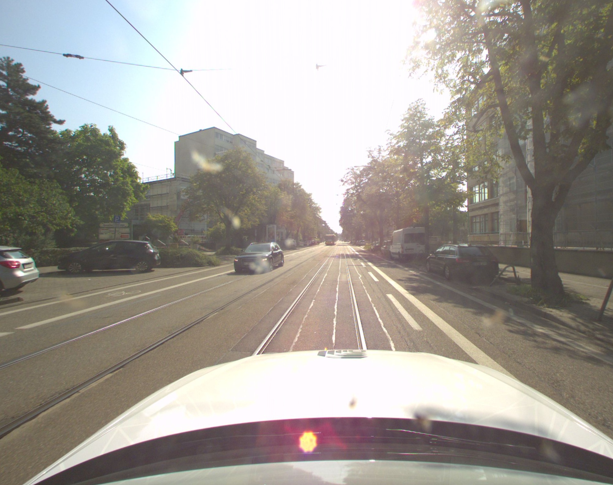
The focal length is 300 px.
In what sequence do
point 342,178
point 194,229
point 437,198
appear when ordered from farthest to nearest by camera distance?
point 194,229, point 342,178, point 437,198

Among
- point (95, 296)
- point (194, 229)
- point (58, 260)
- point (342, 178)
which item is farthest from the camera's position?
point (194, 229)

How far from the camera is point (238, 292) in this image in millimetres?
9144

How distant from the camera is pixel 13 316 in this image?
6998 mm

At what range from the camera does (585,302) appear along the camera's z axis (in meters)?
6.15

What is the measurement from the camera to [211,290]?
381 inches

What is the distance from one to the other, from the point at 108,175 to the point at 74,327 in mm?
29955

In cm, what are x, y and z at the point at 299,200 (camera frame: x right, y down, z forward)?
(-120, -846, 6078)

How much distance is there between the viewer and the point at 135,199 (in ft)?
108

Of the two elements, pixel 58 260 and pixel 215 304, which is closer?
pixel 215 304

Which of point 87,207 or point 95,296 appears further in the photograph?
point 87,207

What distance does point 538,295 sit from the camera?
6.74 m

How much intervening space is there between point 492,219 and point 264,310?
36.4m

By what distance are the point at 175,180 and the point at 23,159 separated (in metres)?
28.7

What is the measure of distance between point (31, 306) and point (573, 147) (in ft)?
43.5

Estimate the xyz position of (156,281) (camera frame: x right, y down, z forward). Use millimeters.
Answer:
(-5780, 1507, 12367)

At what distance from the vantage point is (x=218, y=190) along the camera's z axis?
28.0 meters

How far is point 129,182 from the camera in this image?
32.6 m

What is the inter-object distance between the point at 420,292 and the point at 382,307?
2540 mm

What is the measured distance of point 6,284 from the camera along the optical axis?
365 inches

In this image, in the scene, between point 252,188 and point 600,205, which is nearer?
point 600,205

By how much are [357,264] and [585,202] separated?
53.9 ft

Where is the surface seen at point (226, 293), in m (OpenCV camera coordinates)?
(-2.26, 1.45, 8.93)
